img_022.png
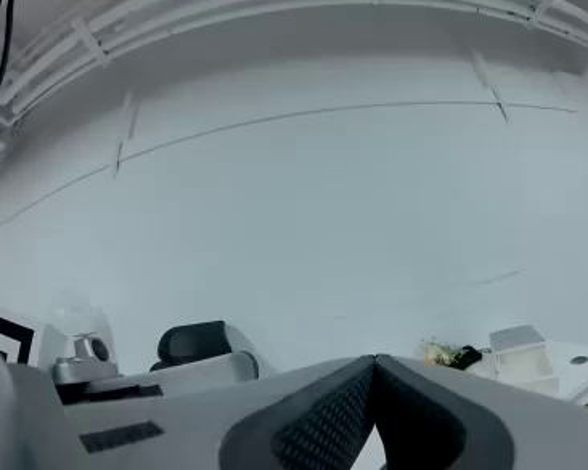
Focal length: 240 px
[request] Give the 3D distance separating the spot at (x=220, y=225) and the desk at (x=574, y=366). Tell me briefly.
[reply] About 156.0 centimetres, straight-line.
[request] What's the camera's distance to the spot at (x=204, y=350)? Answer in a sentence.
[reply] The camera is 106.3 centimetres from the spot at (x=204, y=350).
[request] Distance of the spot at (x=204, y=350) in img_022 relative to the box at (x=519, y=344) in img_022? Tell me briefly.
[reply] Roughly 129.5 centimetres in a straight line.
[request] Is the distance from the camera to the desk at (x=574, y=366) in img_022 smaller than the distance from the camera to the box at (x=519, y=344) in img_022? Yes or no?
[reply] Yes.
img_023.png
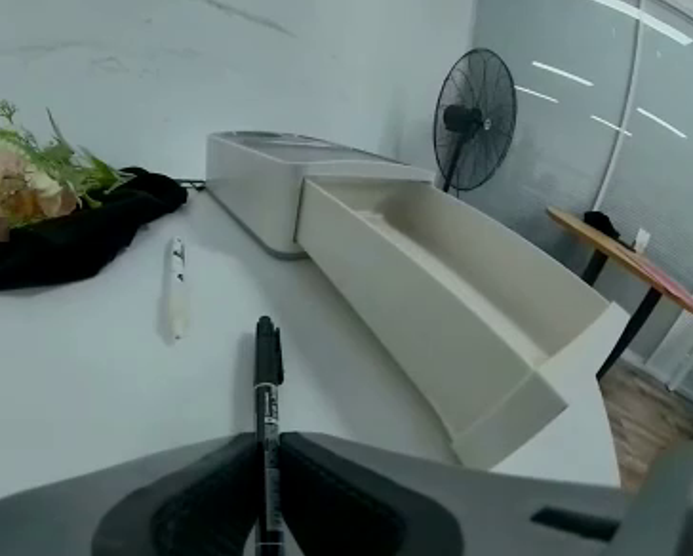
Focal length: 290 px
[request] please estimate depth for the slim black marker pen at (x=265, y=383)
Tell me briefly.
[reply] 11.8 centimetres, roughly.
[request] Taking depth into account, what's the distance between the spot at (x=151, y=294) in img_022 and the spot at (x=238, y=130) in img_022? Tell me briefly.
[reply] Estimated: 97.3 centimetres.
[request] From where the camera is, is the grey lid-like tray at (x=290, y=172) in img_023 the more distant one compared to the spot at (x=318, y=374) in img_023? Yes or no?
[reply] Yes.
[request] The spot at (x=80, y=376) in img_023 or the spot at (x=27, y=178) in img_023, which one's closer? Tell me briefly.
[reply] Closer: the spot at (x=80, y=376) in img_023
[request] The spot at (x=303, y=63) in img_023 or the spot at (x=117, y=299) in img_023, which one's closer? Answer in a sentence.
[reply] That's the spot at (x=117, y=299) in img_023.
